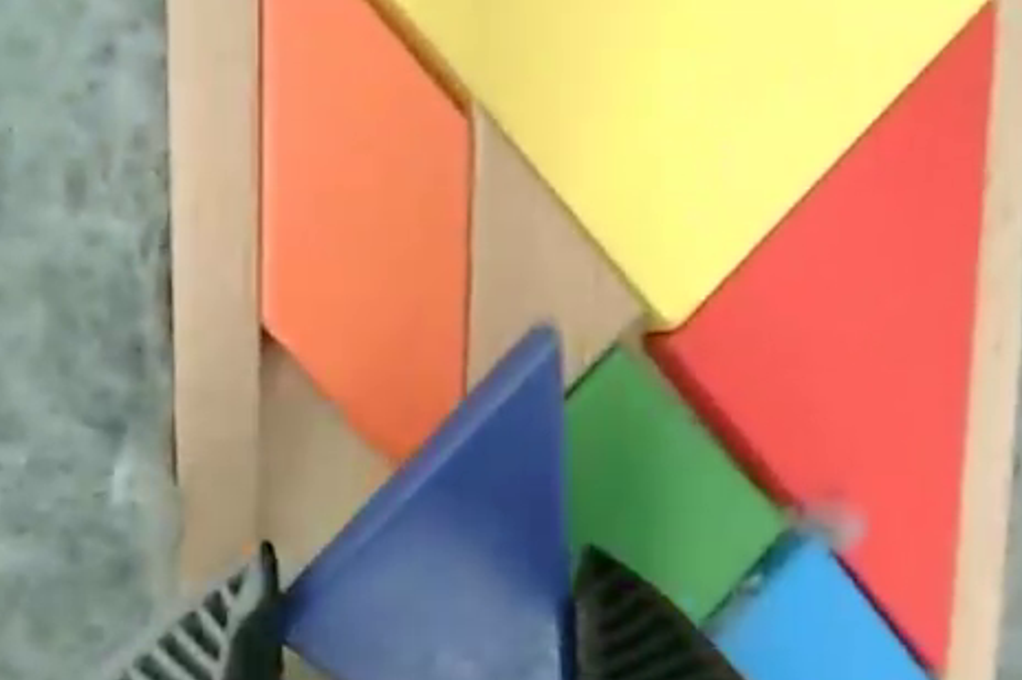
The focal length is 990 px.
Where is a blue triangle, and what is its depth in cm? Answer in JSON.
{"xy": [430, 608], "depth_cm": 11.7}
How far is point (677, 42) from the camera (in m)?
0.128
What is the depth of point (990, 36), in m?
0.139
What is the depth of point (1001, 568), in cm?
14.9
